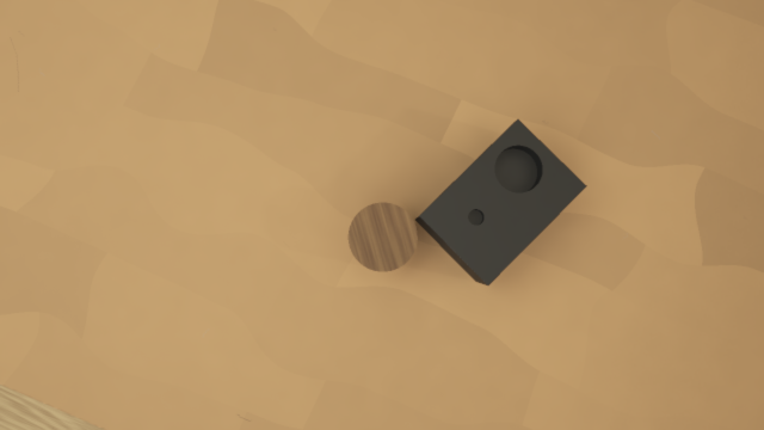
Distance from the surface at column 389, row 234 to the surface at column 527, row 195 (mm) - 87 millimetres
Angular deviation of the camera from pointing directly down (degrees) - 5°
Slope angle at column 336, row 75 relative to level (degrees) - 0°
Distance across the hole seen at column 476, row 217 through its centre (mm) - 10 millimetres
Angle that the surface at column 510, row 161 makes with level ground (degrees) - 0°
